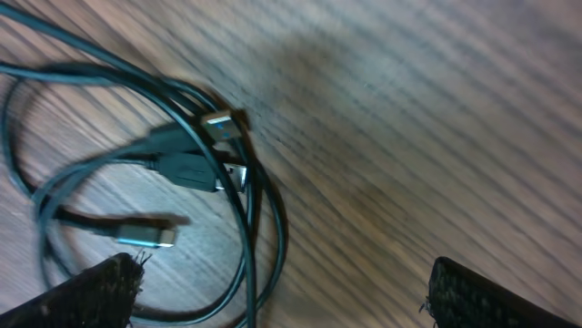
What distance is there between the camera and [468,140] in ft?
0.433

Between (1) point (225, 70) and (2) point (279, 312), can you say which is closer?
(1) point (225, 70)

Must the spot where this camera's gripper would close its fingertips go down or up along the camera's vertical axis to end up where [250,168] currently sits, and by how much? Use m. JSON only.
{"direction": "up", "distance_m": 0.032}

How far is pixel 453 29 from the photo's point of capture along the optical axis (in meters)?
0.121

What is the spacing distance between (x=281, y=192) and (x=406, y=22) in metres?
0.092

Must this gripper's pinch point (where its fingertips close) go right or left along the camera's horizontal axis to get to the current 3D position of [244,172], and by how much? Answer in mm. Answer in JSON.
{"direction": "left", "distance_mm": 20}

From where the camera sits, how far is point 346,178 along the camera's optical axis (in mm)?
139

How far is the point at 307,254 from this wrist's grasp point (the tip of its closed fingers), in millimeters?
57

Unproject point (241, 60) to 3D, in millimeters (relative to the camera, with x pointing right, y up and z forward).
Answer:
(-20, 44, 128)

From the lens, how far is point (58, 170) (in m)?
0.145

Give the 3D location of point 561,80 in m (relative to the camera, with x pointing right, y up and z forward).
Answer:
(0.116, 0.035, 0.124)

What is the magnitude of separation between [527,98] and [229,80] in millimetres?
130

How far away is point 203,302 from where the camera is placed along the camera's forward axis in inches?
6.31

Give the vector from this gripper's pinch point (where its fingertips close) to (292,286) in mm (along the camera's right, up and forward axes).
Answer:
(2, -30, 60)

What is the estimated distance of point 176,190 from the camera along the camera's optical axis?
144mm

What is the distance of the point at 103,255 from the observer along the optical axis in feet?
0.511

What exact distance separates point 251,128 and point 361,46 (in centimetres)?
5.9

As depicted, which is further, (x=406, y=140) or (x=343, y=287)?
(x=343, y=287)

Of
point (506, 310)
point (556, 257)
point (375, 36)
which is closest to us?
point (506, 310)

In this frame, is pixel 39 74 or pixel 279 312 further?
pixel 279 312

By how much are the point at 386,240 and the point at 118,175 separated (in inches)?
5.34

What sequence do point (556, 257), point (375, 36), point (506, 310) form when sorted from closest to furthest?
point (506, 310)
point (375, 36)
point (556, 257)

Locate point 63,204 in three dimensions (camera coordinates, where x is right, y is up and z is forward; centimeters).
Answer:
(-11.5, -2.1, 14.9)

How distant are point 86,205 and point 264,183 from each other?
0.092 metres

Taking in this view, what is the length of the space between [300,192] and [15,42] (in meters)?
0.145

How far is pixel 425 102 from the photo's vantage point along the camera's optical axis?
12.9 centimetres

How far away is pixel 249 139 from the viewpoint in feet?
0.448
